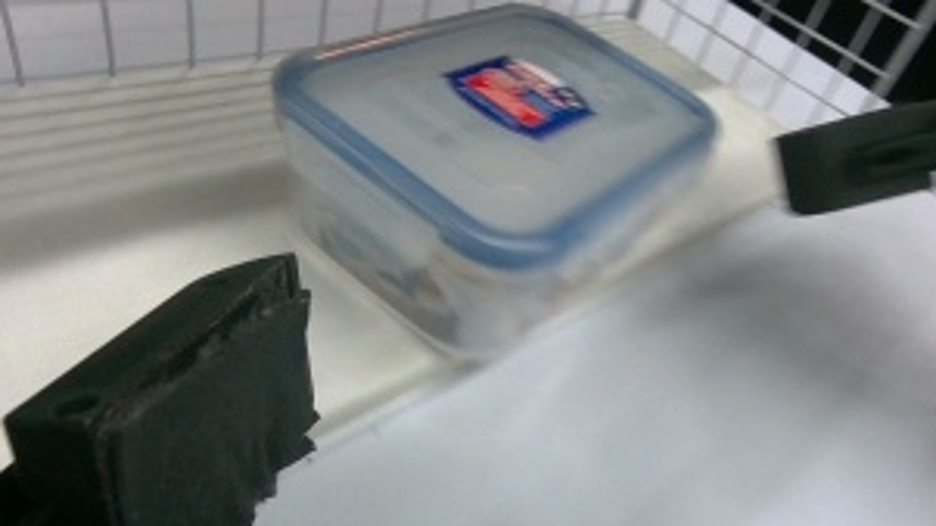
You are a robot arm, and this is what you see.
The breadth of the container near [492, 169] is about 96 millimetres.
